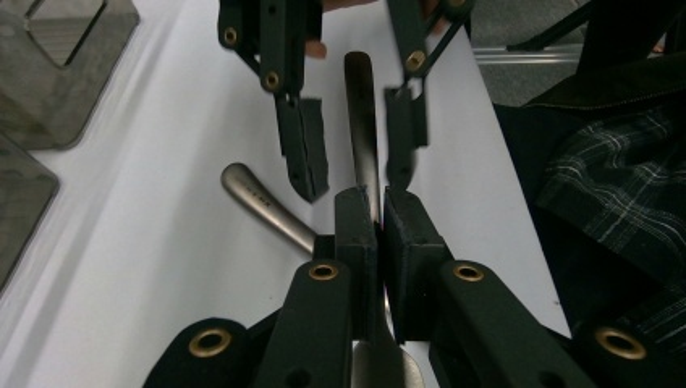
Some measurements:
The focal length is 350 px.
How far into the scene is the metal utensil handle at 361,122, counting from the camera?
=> roughly 13 centimeters
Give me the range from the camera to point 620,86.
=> roughly 30 centimeters
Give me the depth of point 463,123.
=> roughly 21 centimeters
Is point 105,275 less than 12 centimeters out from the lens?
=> no
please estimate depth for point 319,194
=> roughly 14 centimeters
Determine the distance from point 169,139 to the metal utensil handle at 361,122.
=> roughly 14 centimeters
